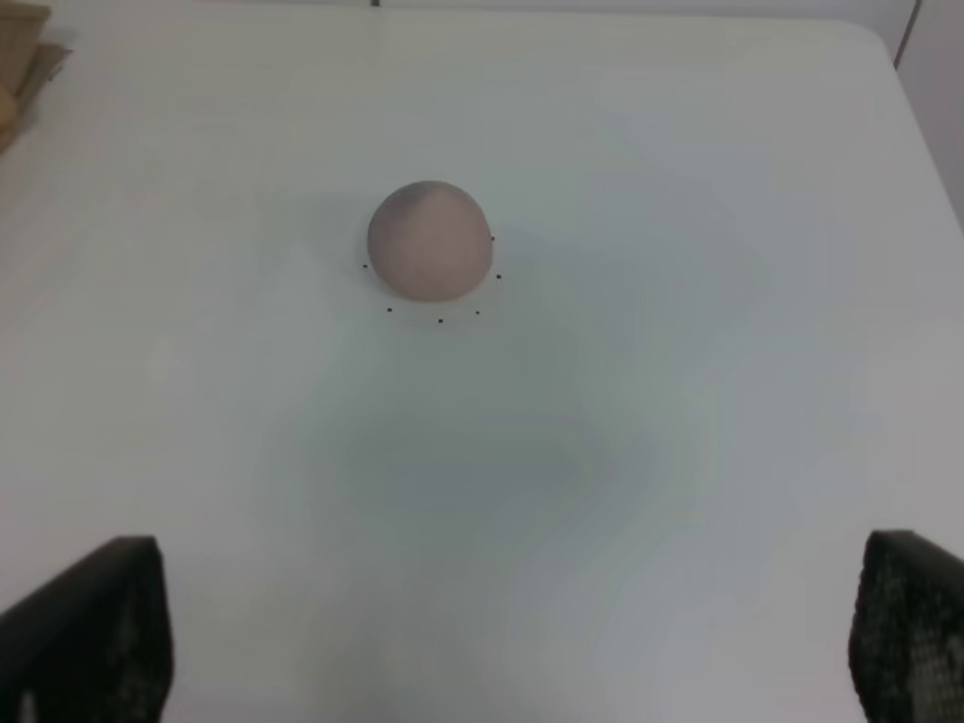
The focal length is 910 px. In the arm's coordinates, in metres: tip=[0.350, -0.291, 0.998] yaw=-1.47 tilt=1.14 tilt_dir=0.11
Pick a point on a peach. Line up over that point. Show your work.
Peach: pixel (433, 237)
Going straight down, the gripper lands: below the picture
Offset right in the picture ≈ -0.020 m
Offset up in the picture ≈ 0.308 m
Picture right, in the arm's axes = (cos(yaw), sin(yaw)) = (cos(-1.47), sin(-1.47)) = (0.101, -0.995)
Picture up, in the arm's axes = (-sin(yaw), cos(yaw)) = (0.995, 0.101)
Move = offset right * picture right + offset up * picture up = -0.020 * (0.101, -0.995) + 0.308 * (0.995, 0.101) = (0.304, 0.051) m
Goal = tip + move = (0.350, -0.291) + (0.304, 0.051) = (0.654, -0.240) m
Distance to move = sqrt(0.304^2 + 0.051^2) = 0.308 m
Already lined up (within 0.02 m)? 0.308 >= 0.02, so no
